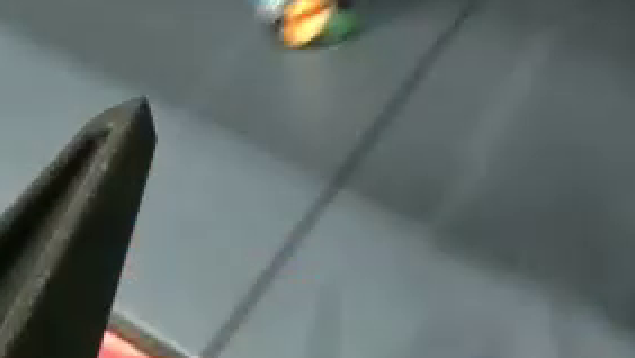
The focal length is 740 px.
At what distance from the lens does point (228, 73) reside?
0.462 metres

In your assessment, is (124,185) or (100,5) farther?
(100,5)

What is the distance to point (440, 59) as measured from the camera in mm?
454

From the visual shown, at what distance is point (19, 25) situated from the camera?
0.510 metres

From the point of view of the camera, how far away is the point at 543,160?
40.0cm

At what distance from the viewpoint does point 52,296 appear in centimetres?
8.9

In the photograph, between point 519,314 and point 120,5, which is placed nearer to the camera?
point 519,314

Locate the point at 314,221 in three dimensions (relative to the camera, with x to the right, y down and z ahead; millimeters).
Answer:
(-1, 22, 398)

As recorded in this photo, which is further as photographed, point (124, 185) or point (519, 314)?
point (519, 314)

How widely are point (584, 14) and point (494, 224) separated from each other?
15.3 centimetres

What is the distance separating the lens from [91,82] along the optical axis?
1.548 ft

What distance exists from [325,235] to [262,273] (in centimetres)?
3.8

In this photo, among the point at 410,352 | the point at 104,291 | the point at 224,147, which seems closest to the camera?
the point at 104,291

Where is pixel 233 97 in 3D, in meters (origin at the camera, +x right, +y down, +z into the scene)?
(-0.050, -0.050, 0.452)

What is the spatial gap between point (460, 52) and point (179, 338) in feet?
0.782

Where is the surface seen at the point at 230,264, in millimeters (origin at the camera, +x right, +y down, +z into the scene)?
(-44, 43, 388)

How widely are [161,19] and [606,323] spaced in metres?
0.337

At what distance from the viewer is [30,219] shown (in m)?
0.097

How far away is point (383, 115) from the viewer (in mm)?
434

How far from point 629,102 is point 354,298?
20.1 centimetres

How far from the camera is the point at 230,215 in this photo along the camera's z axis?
0.405 metres

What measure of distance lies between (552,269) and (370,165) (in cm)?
11.5

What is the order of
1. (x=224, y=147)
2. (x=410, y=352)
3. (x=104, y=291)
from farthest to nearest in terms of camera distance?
(x=224, y=147), (x=410, y=352), (x=104, y=291)
